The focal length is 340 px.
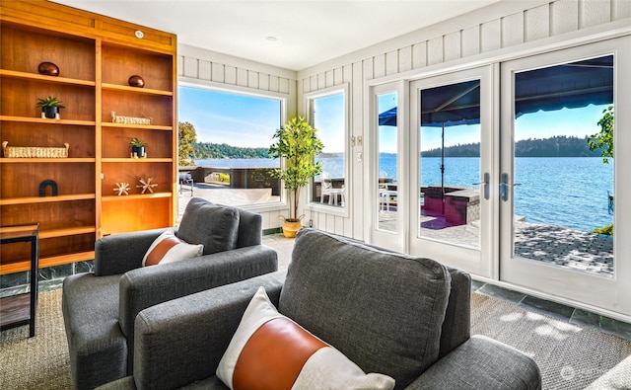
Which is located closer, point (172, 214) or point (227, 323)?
point (227, 323)

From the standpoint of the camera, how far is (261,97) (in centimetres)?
520

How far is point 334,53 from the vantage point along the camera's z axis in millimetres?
4637

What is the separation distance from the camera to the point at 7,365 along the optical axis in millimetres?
1988

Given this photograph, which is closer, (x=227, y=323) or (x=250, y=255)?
(x=227, y=323)

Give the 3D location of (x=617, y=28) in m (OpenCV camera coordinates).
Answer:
(2.20, -1.21, 2.49)

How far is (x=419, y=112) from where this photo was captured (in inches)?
155

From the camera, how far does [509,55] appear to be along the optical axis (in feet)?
10.1

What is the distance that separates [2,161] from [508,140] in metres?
4.60

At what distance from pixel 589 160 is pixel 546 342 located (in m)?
1.52

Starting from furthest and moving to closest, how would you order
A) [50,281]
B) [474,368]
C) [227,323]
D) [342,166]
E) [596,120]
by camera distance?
1. [342,166]
2. [50,281]
3. [596,120]
4. [227,323]
5. [474,368]

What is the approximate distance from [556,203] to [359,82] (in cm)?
266

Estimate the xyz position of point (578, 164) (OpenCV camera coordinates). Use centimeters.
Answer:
(218, -25, 284)

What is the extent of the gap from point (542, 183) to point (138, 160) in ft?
13.3

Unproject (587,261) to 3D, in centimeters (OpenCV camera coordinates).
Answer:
(222, 54, 280)

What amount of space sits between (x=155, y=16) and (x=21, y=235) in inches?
96.7

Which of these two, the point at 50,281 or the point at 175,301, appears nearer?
the point at 175,301

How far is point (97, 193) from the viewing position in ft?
11.7

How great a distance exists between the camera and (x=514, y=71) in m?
3.13

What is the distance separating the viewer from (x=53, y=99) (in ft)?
11.1

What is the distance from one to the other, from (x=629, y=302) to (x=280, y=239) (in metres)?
3.86

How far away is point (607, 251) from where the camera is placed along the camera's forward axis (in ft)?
8.86

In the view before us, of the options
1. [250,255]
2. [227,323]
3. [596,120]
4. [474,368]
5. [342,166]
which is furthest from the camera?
[342,166]
